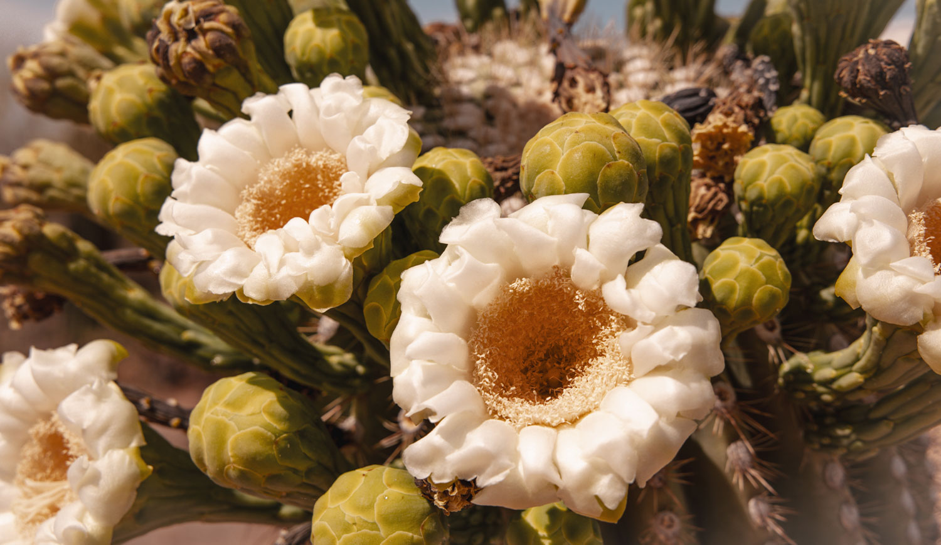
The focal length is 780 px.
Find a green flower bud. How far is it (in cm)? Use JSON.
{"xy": [263, 439], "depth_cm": 22.8}
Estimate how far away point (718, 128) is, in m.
0.277
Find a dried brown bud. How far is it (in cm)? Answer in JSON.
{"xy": [879, 80], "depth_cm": 25.1}
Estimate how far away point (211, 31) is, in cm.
25.8
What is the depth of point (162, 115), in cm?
30.5
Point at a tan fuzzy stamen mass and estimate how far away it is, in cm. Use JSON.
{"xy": [547, 350], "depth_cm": 22.2}
